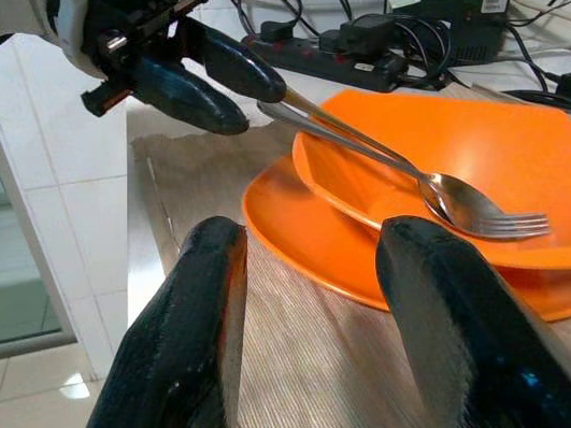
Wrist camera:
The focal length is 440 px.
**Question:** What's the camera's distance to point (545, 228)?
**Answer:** 25.5 centimeters

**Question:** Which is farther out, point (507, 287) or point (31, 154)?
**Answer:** point (31, 154)

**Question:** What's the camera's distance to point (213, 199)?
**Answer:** 30.4 centimeters

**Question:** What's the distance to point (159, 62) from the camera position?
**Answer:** 22.2 centimeters

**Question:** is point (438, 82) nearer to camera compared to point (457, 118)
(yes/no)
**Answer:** no

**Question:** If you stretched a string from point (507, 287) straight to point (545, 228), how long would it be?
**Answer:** 22.1 centimeters

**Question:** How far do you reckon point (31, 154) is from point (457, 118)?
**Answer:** 73.5 centimeters

